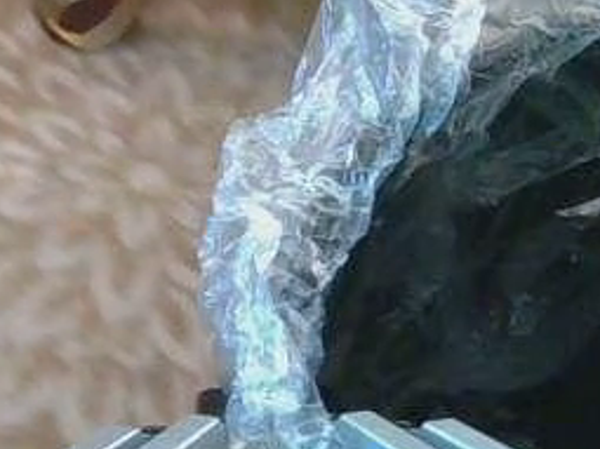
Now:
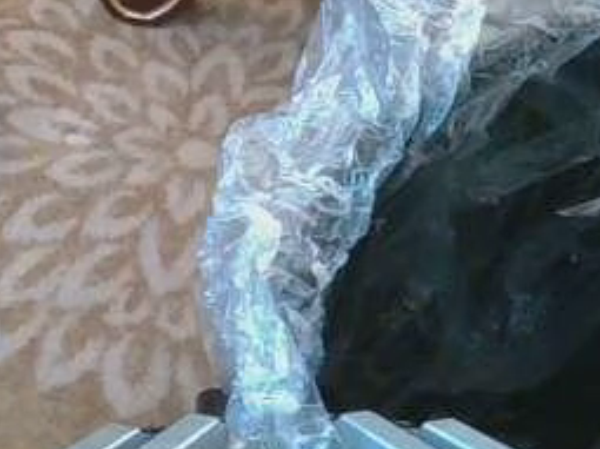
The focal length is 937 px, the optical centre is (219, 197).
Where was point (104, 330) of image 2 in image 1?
[58, 365]
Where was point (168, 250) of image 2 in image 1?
[120, 278]
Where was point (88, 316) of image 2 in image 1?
[41, 352]
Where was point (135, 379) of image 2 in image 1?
[91, 413]
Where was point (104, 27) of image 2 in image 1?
[46, 53]
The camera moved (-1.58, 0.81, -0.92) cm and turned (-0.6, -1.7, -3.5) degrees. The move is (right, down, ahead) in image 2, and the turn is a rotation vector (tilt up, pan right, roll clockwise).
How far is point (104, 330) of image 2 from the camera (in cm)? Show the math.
In image 1: (58, 365)
Lens distortion: small
Without the rotation = (58, 365) rotated by (0.6, 1.7, 3.5) degrees = (77, 345)
Parallax in x = 77 - 104 = -27 px
Pixels from centre = 77 - 219 = -142 px
Depth = (focal length * move right - pixels from centre * move ahead) / parallax = (937 * (-1.58) - (-142) * (-0.92)) / (-27) = (-1480.46 - 130.64) / (-27) = -1611.1 / (-27) = 59.7 cm
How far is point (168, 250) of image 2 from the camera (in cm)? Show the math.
In image 1: (120, 278)
Lens distortion: small
Without the rotation = (120, 278) rotated by (0.6, 1.7, 3.5) degrees = (144, 263)
Parallax in x = 144 - 168 = -24 px
Pixels from centre = 144 - 219 = -75 px
Depth = (focal length * move right - pixels from centre * move ahead) / parallax = (937 * (-1.58) - (-75) * (-0.92)) / (-24) = (-1480.46 - 69) / (-24) = -1549.46 / (-24) = 64.6 cm
